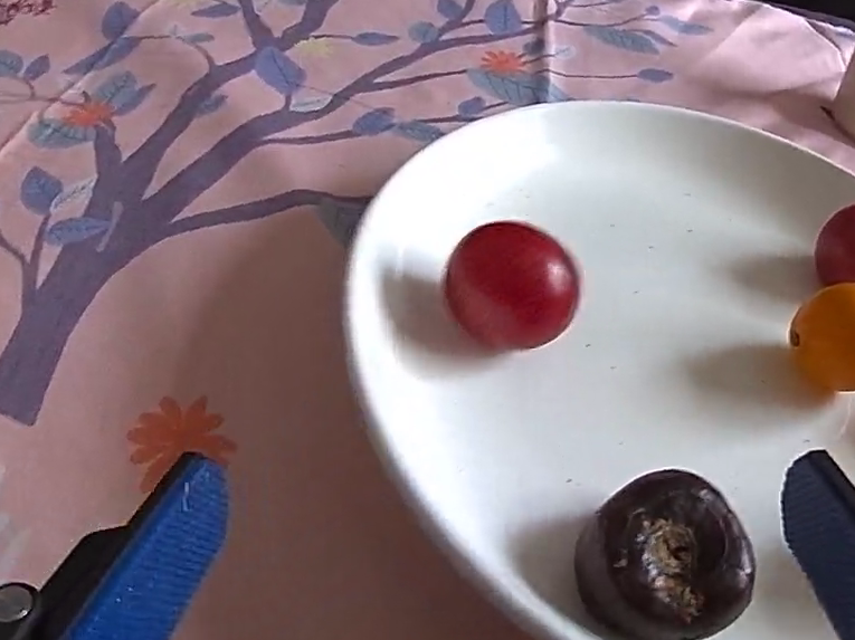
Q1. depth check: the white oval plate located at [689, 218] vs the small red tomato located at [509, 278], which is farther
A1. The white oval plate.

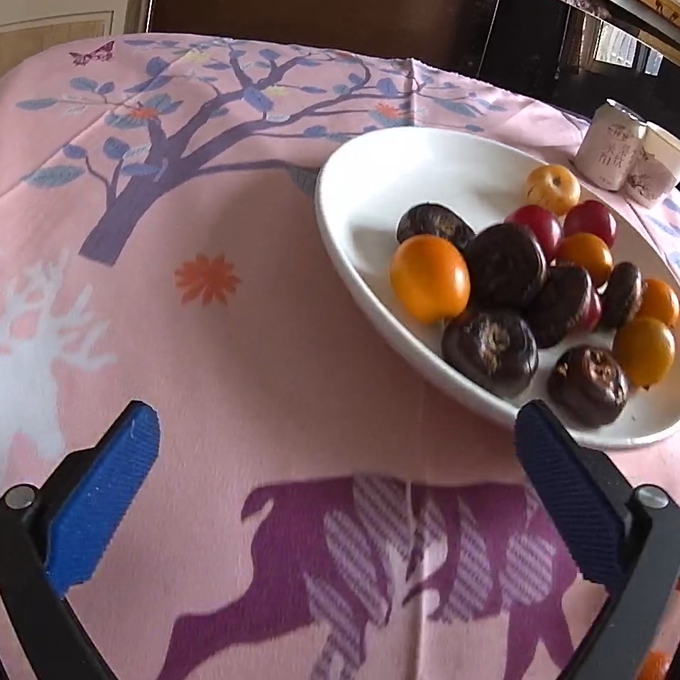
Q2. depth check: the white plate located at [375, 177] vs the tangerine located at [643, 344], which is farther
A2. The white plate.

